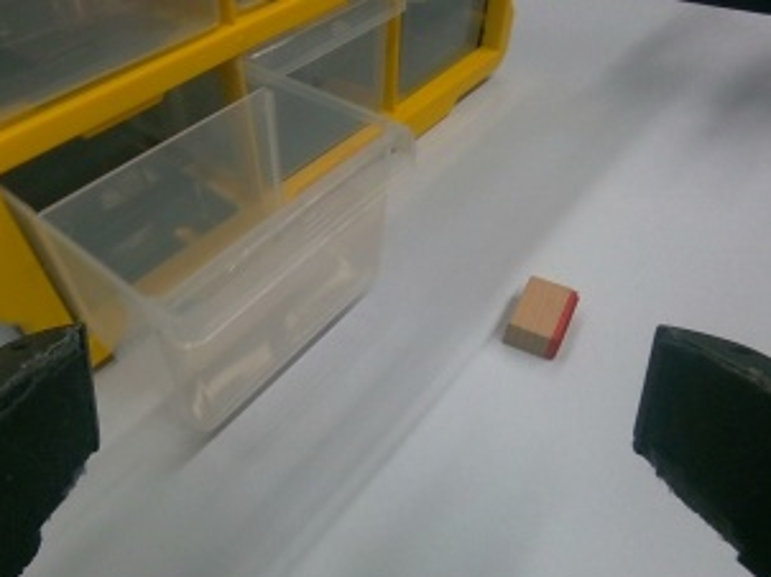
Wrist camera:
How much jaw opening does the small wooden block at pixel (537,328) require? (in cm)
around 2.3 cm
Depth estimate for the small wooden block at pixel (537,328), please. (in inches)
around 10.0 in
